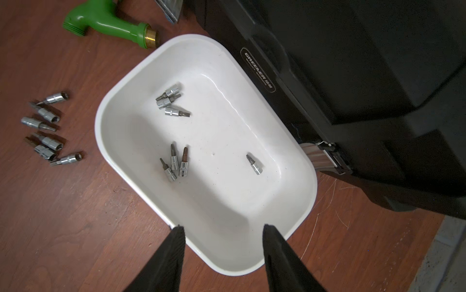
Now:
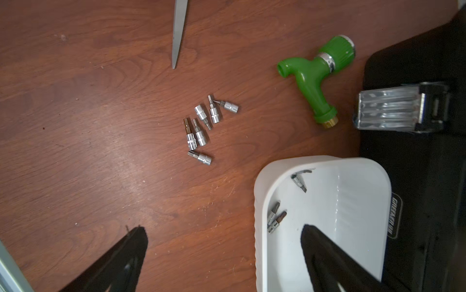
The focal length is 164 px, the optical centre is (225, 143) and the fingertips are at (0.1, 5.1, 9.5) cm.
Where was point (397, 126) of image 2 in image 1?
out of view
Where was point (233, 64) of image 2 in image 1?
[32, 61]
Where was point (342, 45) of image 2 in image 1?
out of view
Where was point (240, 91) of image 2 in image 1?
[59, 77]
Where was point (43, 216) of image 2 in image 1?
out of view
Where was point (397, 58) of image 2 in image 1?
out of view
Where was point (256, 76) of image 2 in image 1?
[62, 54]
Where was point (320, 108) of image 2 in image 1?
[132, 33]
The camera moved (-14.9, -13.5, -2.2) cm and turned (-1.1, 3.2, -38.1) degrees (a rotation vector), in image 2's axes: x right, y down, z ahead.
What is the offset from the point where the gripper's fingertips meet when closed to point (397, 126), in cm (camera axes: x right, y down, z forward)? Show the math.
In image 1: out of view, so can't triangulate
Depth by eye ≈ 18.4 cm
Right of the camera ≈ 19.5 cm
Down from the camera ≈ -1.8 cm
Offset = (right, down, depth) - fingertips = (19.5, -1.8, 18.4) - (0.1, 5.1, 9.5) = (19.4, -6.9, 8.9) cm
If I closed now, would that point be between the fingertips? no
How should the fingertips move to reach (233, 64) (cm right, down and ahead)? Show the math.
In image 1: (32, 61)
Lens distortion: small
Corrected for the turn = (32, 61) rotated by (1.1, -3.2, 38.1) degrees = (108, -60)
Disparity in x = 108 - 233 = -125 px
Pixels from centre = 108 - 225 = -117 px
Depth = (focal length · move right - pixels from centre · move ahead) / disparity = (164 · (-14.9) - (-117) · (-2.2)) / (-125) = (-2443.6 - 257.4) / (-125) = -2701 / (-125) = 21.6 cm
Right of the camera ≈ 1.1 cm
Down from the camera ≈ -9.7 cm
Offset = (right, down, depth) - fingertips = (1.1, -9.7, 21.6) - (0.1, 5.1, 9.5) = (1.0, -14.8, 12.1) cm
If I closed now, would that point be between the fingertips? no
